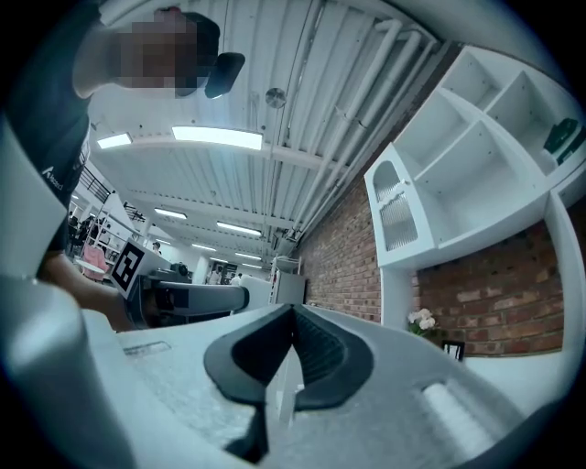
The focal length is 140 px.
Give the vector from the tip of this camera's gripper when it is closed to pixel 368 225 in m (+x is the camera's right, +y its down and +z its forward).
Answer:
(0.717, -0.125, 1.109)

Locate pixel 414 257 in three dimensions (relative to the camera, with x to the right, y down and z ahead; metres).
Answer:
(0.481, 0.098, 0.444)

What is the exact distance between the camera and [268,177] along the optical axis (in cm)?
228.6

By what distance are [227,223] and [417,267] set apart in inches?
147.26

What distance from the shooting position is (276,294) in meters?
2.45

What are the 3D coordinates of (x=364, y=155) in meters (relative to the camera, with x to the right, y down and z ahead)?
(0.797, -0.875, 1.327)

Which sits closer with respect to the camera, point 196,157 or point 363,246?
point 363,246

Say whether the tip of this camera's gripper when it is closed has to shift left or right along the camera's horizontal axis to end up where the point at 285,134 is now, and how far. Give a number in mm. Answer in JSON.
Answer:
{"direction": "left", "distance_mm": 102}

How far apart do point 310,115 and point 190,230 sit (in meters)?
4.89

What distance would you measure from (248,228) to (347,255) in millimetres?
2735

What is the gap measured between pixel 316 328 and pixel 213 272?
5.26 metres

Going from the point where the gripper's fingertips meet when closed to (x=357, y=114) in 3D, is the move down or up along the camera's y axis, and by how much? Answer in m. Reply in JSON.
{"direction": "up", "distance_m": 1.142}

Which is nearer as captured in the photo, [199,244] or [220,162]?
[220,162]

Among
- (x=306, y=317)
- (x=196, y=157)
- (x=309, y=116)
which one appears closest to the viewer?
(x=306, y=317)

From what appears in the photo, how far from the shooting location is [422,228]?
406 millimetres

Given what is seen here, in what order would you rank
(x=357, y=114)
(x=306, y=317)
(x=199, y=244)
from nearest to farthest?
1. (x=306, y=317)
2. (x=357, y=114)
3. (x=199, y=244)

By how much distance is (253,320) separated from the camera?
7.6 centimetres

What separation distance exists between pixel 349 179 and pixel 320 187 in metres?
0.48

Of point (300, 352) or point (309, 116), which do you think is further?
point (309, 116)

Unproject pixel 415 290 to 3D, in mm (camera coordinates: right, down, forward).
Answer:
(717, 339, 624)

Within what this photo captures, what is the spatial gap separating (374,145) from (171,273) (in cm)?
175.8

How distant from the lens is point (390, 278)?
58.1 cm

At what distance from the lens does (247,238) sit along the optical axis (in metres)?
4.16

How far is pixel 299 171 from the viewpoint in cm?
212.7

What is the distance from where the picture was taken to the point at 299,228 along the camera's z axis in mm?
3202

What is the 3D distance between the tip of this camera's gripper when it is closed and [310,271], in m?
2.66

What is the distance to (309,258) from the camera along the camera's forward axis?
288.9cm
